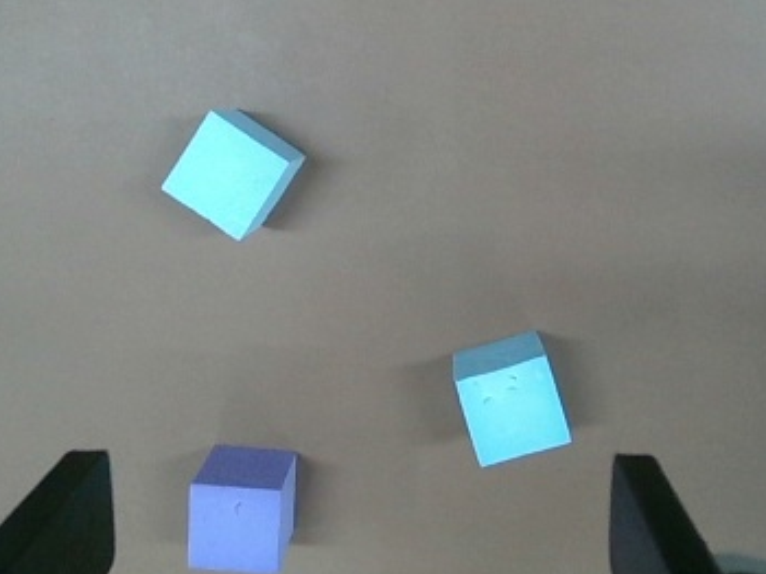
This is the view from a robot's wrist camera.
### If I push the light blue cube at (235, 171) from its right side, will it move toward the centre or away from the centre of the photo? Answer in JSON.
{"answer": "away from the centre"}

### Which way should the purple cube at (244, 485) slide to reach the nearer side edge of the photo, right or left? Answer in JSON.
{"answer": "left"}

